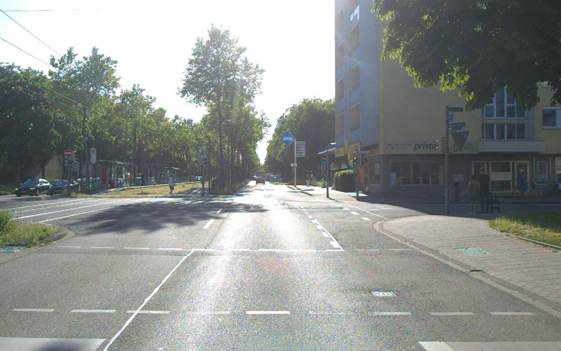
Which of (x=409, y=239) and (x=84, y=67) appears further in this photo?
(x=84, y=67)

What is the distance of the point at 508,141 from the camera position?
38.9 meters

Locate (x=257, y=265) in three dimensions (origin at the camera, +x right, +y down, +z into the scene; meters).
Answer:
(-0.39, 1.47, 9.09)

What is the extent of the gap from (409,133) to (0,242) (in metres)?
32.4

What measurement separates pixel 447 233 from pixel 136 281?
27.5ft

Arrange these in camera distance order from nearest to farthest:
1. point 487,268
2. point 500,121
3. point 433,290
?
point 433,290
point 487,268
point 500,121

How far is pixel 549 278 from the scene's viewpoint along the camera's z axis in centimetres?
781

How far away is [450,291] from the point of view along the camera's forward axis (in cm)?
714

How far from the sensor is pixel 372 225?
640 inches

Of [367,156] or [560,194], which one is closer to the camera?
[367,156]

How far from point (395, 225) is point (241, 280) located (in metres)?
8.78

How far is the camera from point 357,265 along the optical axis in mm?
9123

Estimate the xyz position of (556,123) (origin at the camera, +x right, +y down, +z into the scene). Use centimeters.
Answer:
(2108, -375, 4044)

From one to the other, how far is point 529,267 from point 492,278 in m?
1.01

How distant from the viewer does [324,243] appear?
472 inches

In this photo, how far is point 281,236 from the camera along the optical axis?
1328cm

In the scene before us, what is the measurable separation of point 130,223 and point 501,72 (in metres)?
12.3

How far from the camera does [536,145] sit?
128ft

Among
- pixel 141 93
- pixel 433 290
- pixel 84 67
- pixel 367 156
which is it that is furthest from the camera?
pixel 141 93

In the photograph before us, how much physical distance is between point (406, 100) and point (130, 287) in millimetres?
34601

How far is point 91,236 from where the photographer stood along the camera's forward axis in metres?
12.9

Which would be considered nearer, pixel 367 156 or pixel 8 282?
pixel 8 282

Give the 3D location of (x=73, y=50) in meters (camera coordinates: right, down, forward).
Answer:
(-18.01, -10.35, 45.56)
